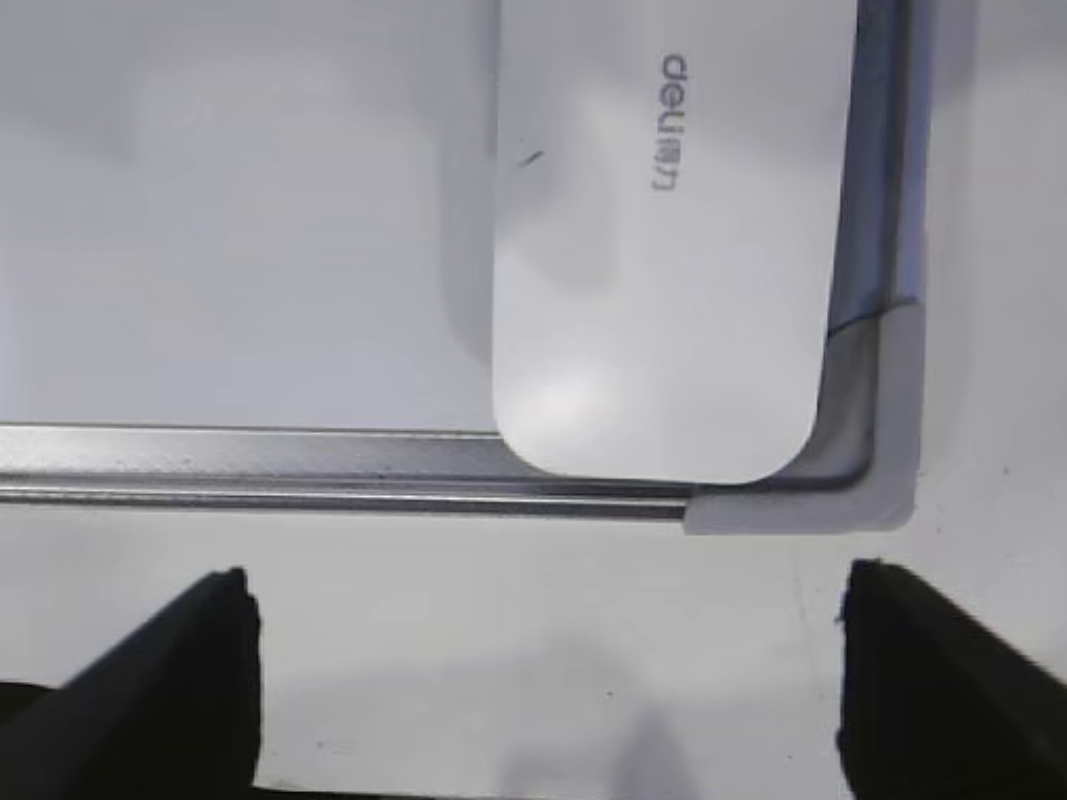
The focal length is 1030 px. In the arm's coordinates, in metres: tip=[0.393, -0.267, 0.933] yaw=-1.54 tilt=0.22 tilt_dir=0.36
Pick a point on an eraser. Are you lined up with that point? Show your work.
Eraser: pixel (666, 225)
Going straight down, the gripper lands at: (567, 460)
Gap right in the picture ≈ 0.018 m
Gap up in the picture ≈ 0.044 m
Picture right, in the arm's axes = (cos(yaw), sin(yaw)) = (cos(-1.54), sin(-1.54)) = (0.031, -1.000)
Picture up, in the arm's axes = (-sin(yaw), cos(yaw)) = (1.000, 0.031)
Move = gap right · picture right + gap up · picture up = 0.018 · (0.031, -1.000) + 0.044 · (1.000, 0.031) = (0.045, -0.017) m
Goal = tip + move = (0.393, -0.267) + (0.045, -0.017) = (0.438, -0.284) m
Length of the move = √(0.045² + (-0.017)²) = 0.048 m
Lined up (within 0.02 m)? 0.048 ≥ 0.02, so no
